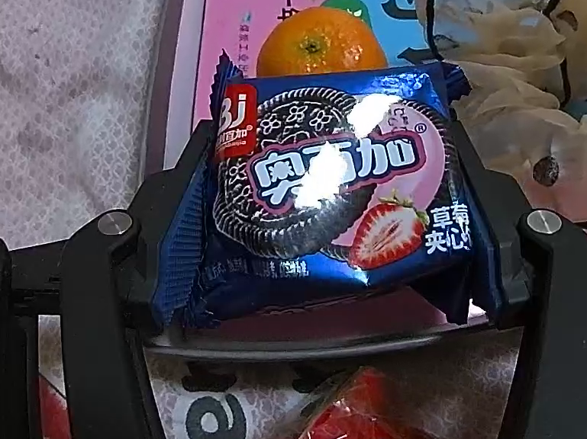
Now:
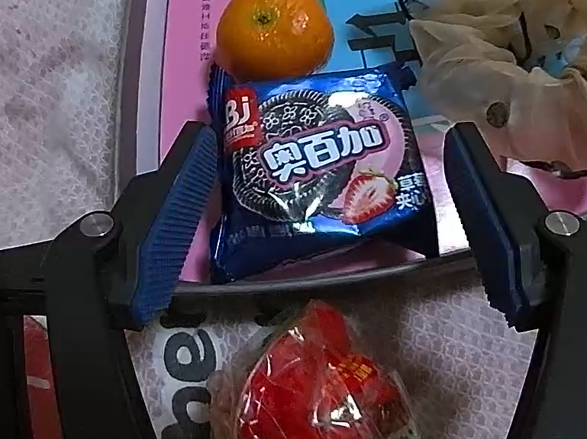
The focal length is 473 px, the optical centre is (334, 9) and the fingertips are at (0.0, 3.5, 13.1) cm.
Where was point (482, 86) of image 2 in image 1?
[526, 137]
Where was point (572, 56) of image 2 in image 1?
out of view
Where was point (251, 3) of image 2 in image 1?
[296, 31]
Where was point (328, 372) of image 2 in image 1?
out of view
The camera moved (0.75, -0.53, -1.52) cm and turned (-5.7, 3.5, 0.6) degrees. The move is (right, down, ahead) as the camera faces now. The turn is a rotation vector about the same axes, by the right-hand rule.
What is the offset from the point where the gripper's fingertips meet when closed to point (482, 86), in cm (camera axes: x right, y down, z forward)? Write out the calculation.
Same point in image 1: (526, 137)
Lens distortion: too large to triangulate
Depth by eye ≈ 13.8 cm
Right of the camera ≈ 4.5 cm
Down from the camera ≈ 2.4 cm
Offset = (right, down, depth) - fingertips = (4.5, 2.4, 13.8) - (0.0, 3.5, 13.1) = (4.5, -1.1, 0.7) cm
If I closed now, would that point be between the fingertips? maybe
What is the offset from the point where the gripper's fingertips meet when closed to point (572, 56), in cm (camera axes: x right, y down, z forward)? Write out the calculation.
Same point in image 1: out of view, so can't triangulate
Depth by eye ≈ 14.0 cm
Right of the camera ≈ 7.8 cm
Down from the camera ≈ 1.6 cm
Offset = (right, down, depth) - fingertips = (7.8, 1.6, 14.0) - (0.0, 3.5, 13.1) = (7.8, -1.9, 0.9) cm
If I closed now, would that point be between the fingertips? no
